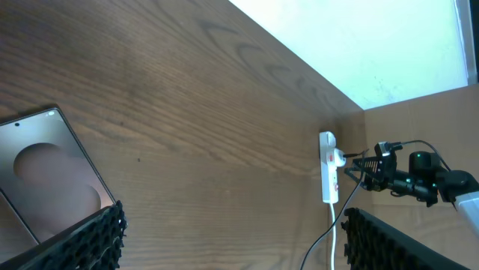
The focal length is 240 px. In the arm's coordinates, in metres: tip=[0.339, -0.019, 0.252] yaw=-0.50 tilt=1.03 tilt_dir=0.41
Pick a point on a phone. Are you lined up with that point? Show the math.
Phone: at (54, 188)
Where the gripper would land if lowered straight down: (72, 210)
Error right in the picture ≈ -0.021 m
Error up in the picture ≈ 0.022 m
Picture right, in the arm's axes = (cos(yaw), sin(yaw)) = (cos(-0.50), sin(-0.50)) = (0.878, -0.479)
Picture up, in the arm's axes = (-sin(yaw), cos(yaw)) = (0.479, 0.878)
Move = error right · picture right + error up · picture up = -0.021 · (0.878, -0.479) + 0.022 · (0.479, 0.878) = (-0.008, 0.029) m
Target = tip + move = (0.339, -0.019) + (-0.008, 0.029) = (0.331, 0.010) m
Distance to move = √((-0.008)² + 0.029²) = 0.030 m
Lined up (within 0.02 m)? 0.030 ≥ 0.02, so no
